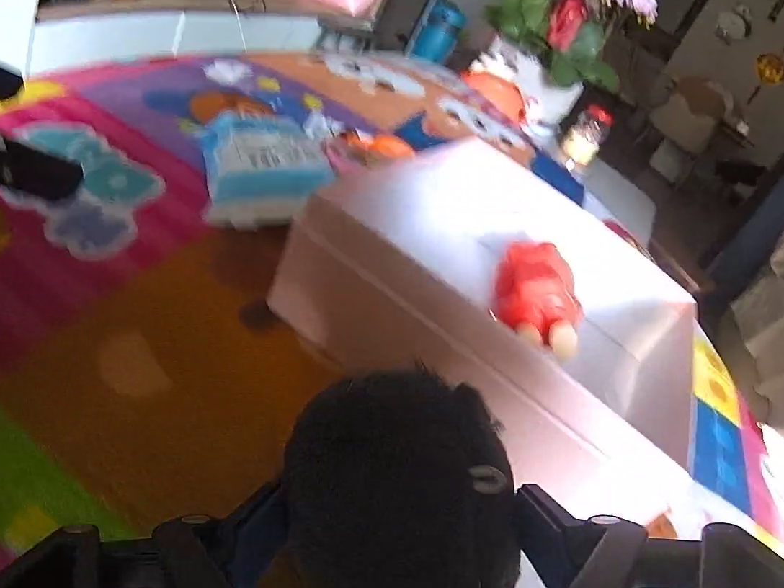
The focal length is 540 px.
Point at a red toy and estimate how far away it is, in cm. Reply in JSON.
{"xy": [537, 303], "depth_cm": 29.1}
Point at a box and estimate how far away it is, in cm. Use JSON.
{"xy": [390, 261], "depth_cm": 21.1}
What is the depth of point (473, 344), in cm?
21.1
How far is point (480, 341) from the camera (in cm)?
20.8
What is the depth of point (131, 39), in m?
1.358
